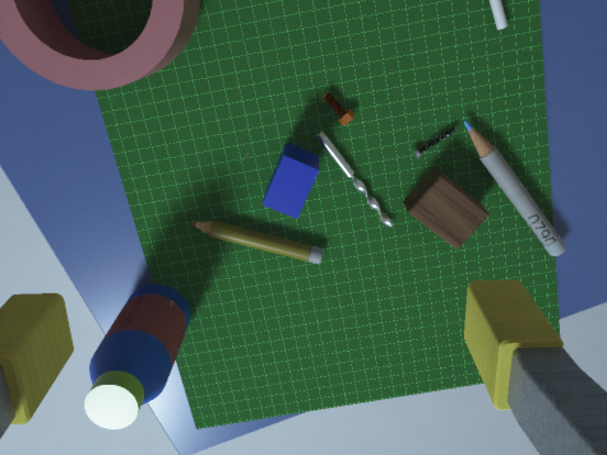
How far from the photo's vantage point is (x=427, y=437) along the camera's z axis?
54.10 inches

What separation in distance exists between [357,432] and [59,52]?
4.023 feet

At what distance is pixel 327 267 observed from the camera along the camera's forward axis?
417 millimetres

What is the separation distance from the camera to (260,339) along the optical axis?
17.26 inches

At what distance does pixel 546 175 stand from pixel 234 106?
0.711 ft

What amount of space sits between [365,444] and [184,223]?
112.5cm

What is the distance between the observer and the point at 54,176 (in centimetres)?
39.6

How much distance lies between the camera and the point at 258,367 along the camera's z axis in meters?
0.447

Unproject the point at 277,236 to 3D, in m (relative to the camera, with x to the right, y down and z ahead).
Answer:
(-0.018, 0.006, 0.409)

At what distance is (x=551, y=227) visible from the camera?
393mm

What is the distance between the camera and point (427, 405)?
1.342m

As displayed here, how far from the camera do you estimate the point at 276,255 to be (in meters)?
0.414

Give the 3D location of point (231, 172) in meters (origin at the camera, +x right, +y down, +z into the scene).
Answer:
(-0.049, -0.037, 0.392)

